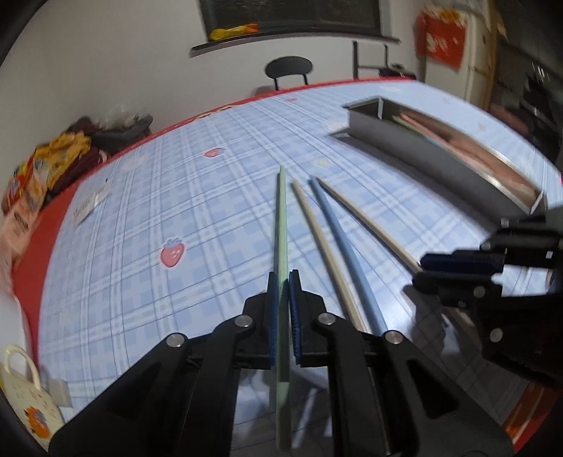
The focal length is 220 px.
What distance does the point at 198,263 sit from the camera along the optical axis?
6.15 inches

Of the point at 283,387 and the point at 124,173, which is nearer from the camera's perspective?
the point at 283,387

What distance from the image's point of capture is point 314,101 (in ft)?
1.212

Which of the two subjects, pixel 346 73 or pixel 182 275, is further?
pixel 346 73

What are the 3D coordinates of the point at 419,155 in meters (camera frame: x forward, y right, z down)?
(0.188, 0.146, -0.074)

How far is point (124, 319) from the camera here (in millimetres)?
127

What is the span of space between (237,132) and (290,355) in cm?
30.2

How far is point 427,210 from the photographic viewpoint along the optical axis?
163mm

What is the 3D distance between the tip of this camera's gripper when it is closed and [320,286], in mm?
26

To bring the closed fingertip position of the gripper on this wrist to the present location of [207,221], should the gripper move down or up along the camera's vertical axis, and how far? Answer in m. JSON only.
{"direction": "up", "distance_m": 0.038}

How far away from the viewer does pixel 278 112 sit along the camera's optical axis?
1.125 feet

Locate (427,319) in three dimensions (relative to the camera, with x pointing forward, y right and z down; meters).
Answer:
(0.105, 0.093, 0.060)

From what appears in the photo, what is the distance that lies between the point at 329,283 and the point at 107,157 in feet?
2.602

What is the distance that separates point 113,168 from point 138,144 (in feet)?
0.275

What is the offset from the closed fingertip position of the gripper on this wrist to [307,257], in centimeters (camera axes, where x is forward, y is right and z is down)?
(1.9, 1.8, -1.2)

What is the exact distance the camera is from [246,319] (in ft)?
0.262

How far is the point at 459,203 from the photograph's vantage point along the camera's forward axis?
0.534 ft

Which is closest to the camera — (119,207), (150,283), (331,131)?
(150,283)

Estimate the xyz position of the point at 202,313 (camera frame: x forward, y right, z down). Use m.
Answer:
(0.129, -0.053, 0.059)

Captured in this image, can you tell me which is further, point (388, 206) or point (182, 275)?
point (388, 206)

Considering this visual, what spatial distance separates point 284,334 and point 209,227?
11.0 cm

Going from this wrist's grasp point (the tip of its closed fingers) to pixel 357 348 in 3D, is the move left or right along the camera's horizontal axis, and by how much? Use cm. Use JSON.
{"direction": "right", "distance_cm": 2.6}

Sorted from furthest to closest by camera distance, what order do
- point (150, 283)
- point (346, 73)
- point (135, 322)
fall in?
1. point (346, 73)
2. point (150, 283)
3. point (135, 322)

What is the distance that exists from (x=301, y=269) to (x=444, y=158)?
176mm

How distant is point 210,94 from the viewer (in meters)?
0.955

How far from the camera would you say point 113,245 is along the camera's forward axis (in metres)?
0.180
